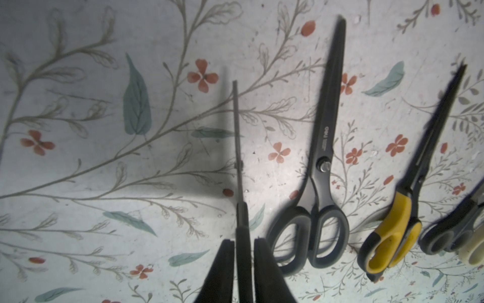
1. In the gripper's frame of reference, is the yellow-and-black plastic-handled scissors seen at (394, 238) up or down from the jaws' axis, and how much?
Shift 4.6 centimetres down.
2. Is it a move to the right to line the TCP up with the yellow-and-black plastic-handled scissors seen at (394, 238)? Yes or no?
yes
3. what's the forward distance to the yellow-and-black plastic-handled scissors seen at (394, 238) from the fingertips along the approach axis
4.0 centimetres from the fingertips.
